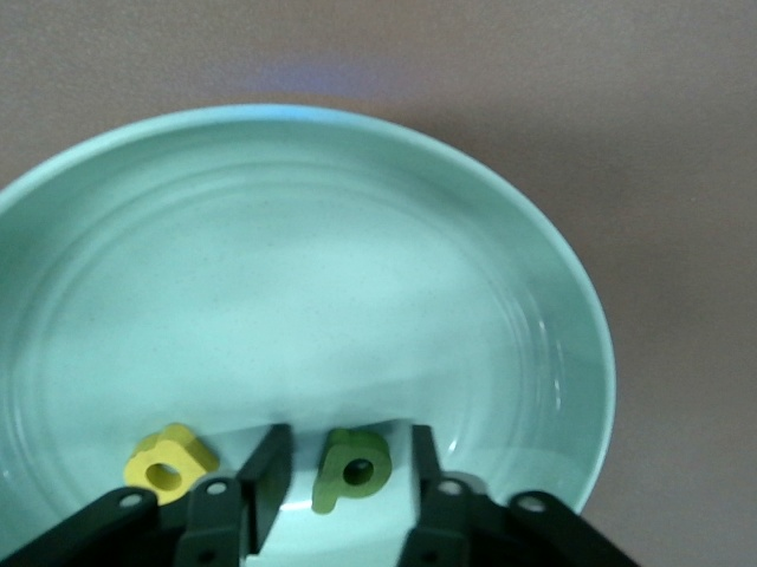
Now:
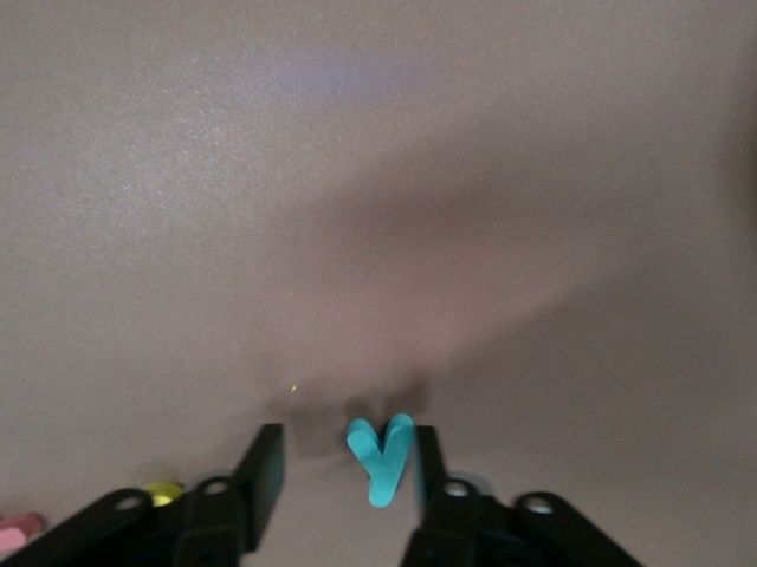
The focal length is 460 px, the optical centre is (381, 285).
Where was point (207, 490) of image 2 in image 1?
on the gripper
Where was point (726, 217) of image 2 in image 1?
out of view
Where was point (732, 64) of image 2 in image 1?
out of view
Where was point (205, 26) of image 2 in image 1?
out of view
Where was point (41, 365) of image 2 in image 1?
out of view
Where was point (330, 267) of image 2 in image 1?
out of view
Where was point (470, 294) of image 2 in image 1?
out of view
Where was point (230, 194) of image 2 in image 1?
out of view
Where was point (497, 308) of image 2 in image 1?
out of view
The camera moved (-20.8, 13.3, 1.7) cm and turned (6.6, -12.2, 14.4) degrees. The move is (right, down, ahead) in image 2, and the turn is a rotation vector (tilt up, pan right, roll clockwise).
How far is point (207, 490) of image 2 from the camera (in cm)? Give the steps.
In image 1: it moves with the camera, so can't triangulate
Depth by eye ~ 11.4 cm
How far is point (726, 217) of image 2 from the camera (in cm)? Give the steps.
In image 1: out of view, so can't triangulate
Depth by eye ~ 14.8 cm
